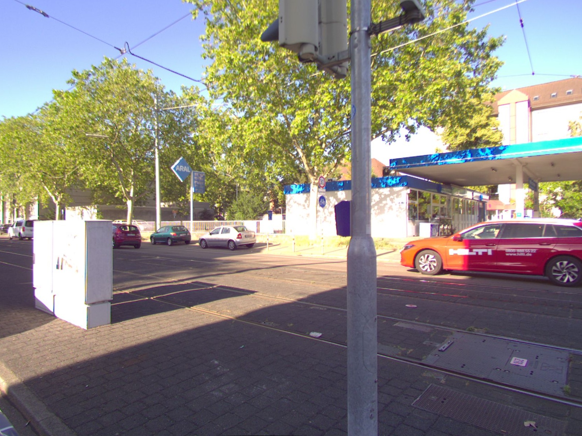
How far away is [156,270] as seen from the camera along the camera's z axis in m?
10.4

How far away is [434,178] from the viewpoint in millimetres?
29017

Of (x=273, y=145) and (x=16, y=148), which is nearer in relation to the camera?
(x=273, y=145)

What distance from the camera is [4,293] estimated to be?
274 inches

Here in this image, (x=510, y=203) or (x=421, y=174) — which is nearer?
(x=421, y=174)

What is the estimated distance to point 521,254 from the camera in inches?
337

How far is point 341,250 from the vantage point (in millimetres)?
18887

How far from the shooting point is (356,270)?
10940 mm

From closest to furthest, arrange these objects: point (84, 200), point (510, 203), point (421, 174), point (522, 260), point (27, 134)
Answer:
point (522, 260) < point (421, 174) < point (27, 134) < point (510, 203) < point (84, 200)

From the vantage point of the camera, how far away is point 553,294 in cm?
703

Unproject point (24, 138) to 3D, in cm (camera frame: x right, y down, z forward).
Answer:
(-2735, -789, 3526)

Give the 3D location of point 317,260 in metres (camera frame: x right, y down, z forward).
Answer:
(1.07, 1.71, 15.20)

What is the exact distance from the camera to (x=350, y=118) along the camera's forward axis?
190cm

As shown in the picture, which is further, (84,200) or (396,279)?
(84,200)

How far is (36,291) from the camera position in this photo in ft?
23.2

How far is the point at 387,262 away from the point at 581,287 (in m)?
7.22

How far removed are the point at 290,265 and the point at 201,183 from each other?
21.9 m

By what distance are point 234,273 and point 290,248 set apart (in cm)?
1107

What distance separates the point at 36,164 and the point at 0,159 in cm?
703

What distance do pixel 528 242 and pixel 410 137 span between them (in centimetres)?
1369

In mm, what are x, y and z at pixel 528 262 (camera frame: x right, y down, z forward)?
(5302, 971, 8575)

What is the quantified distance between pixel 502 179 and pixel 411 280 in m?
26.2

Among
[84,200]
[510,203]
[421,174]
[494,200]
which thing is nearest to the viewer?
[421,174]
